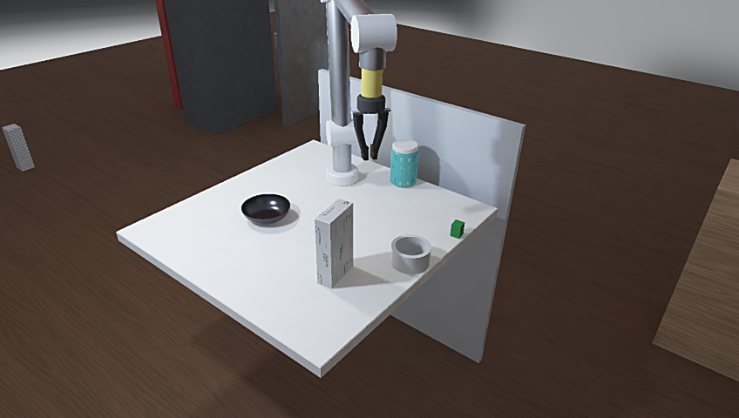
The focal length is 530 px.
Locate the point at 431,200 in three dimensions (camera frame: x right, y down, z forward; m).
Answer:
(0.179, -0.024, 1.528)

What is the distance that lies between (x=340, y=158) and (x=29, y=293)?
149.7 centimetres

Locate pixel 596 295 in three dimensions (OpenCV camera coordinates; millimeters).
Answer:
(941, 359, 2200)

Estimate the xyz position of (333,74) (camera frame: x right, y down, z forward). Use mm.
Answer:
(-99, -370, 1457)

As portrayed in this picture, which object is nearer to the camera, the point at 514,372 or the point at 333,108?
the point at 333,108

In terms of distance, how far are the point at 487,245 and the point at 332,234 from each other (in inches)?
26.84

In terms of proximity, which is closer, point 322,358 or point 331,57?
point 322,358

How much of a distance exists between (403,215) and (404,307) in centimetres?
65.7

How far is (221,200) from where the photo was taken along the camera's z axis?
1.507 metres

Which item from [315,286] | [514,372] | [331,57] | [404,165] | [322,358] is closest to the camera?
[322,358]

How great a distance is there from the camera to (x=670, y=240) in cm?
254.8

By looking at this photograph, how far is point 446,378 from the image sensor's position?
1.822 metres

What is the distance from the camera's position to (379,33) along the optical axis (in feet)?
3.555

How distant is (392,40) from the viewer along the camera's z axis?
109.8 centimetres

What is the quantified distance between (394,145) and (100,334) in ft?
4.324

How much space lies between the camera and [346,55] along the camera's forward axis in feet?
4.731

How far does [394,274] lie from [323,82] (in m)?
0.824

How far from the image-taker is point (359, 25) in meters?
1.073

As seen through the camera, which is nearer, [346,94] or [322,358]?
[322,358]

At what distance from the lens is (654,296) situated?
2.203m

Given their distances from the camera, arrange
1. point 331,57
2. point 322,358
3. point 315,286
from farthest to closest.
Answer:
point 331,57 > point 315,286 > point 322,358

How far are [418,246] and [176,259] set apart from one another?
0.584m

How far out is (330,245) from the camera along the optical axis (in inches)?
44.45
